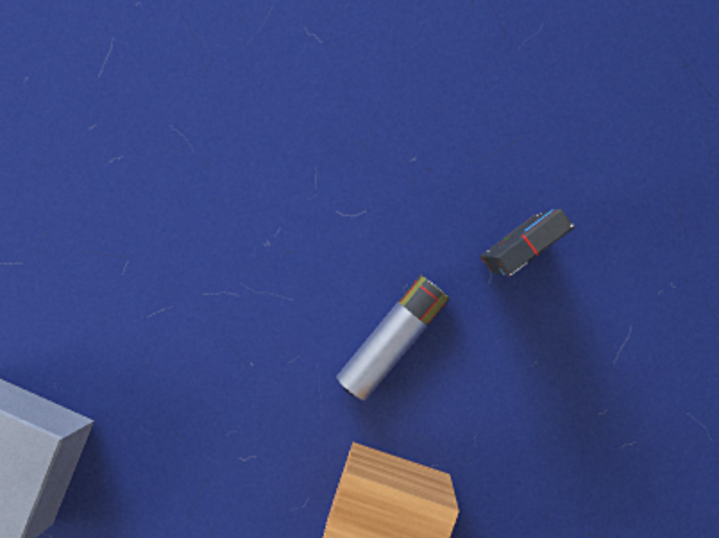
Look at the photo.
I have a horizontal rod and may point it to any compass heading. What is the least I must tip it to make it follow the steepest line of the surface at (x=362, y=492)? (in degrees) 0°.
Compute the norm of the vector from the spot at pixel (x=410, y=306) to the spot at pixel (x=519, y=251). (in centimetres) 5.6cm.
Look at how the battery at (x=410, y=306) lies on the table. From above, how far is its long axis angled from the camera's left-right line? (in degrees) 51°.
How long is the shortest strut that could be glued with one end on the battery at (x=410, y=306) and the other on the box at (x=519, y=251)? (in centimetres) 1.8cm.
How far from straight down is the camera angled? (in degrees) 2°.
